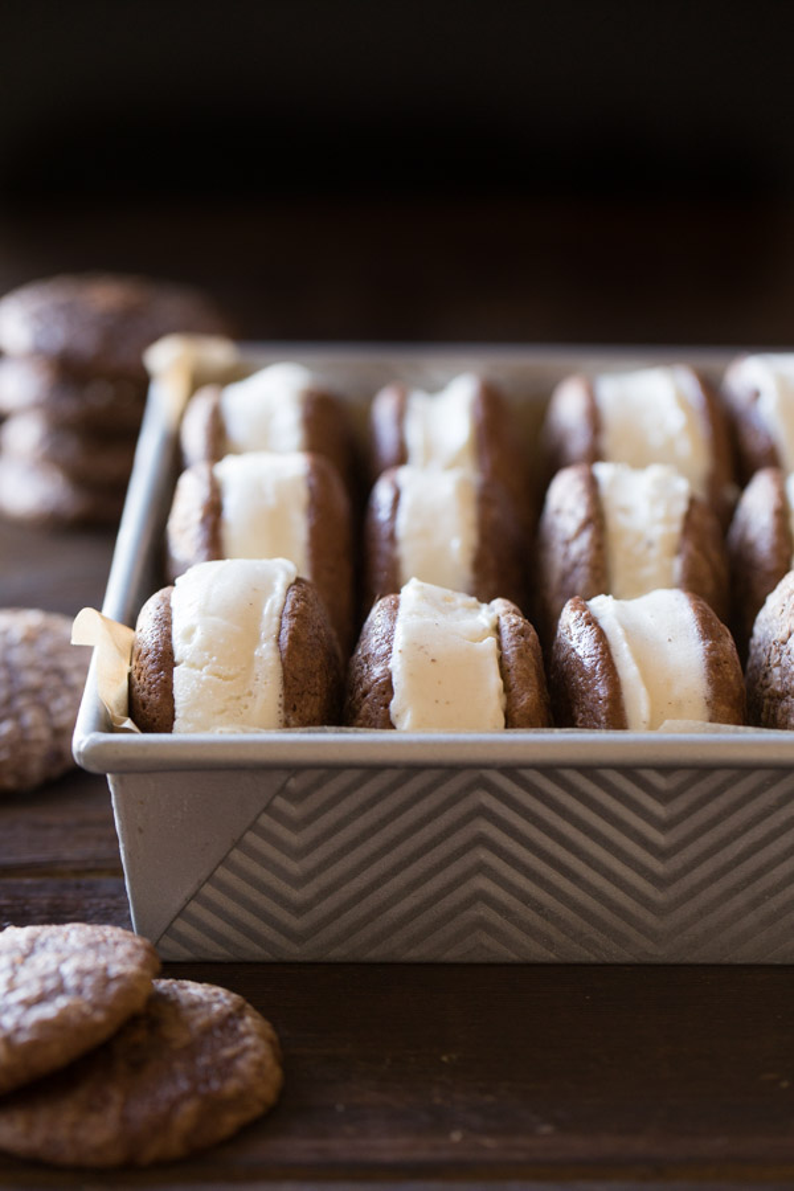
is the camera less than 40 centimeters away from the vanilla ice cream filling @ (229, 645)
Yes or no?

No

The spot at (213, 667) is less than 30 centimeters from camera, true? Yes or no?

No

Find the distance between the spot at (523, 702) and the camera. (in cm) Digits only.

56.5

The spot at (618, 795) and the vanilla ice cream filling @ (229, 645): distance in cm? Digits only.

11.3

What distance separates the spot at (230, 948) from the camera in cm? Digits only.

57.4

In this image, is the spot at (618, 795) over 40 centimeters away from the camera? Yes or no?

Yes

